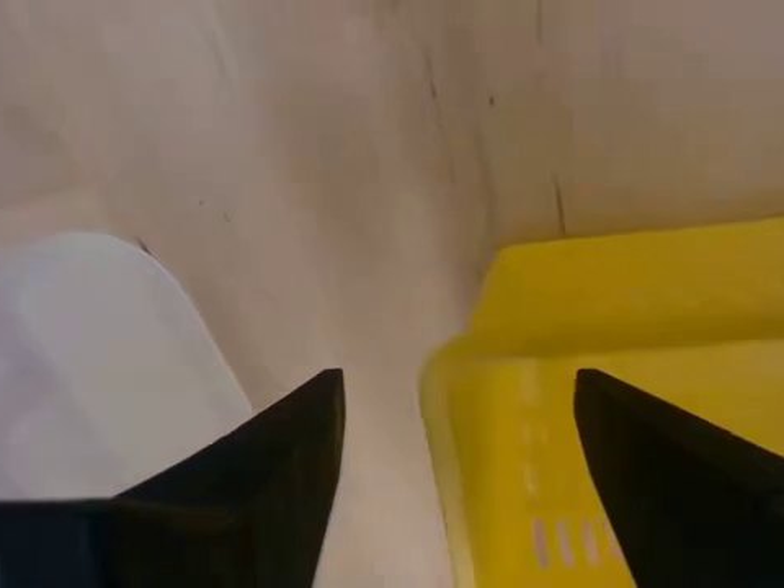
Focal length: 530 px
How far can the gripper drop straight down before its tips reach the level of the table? About 30 mm.
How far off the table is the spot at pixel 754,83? About 0 mm.
